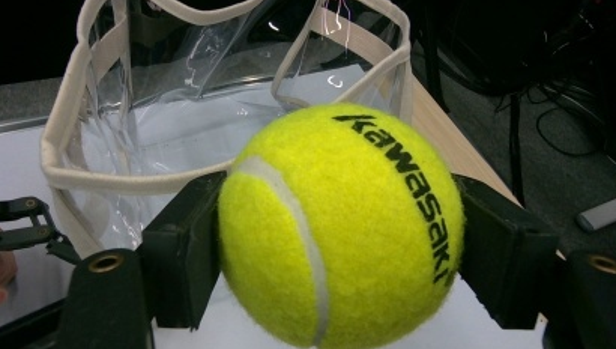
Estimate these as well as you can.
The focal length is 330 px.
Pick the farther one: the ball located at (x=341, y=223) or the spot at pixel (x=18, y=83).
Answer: The spot at pixel (x=18, y=83).
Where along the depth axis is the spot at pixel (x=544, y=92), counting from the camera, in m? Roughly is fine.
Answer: Approximately 1.55 metres.
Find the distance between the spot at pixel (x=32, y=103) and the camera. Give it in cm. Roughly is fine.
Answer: Approximately 122 centimetres.
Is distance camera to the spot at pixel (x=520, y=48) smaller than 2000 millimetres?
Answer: Yes.
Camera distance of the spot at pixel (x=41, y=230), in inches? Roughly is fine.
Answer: Approximately 9 inches.
